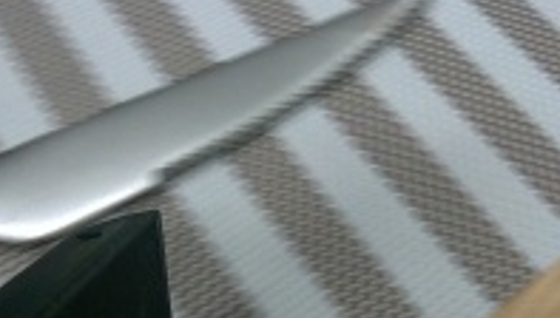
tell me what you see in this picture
a shiny metal knife lies on a striped grey and white woven mat, with a dark gripper-like part at the lower left and a bit of something tan in the bottom right corner.
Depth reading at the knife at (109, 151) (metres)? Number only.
0.124
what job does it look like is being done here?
probably picking up or placing a knife
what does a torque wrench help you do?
it lets you tighten a bolt or nut to a specific torque.
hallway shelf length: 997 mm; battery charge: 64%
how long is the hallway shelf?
997 mm
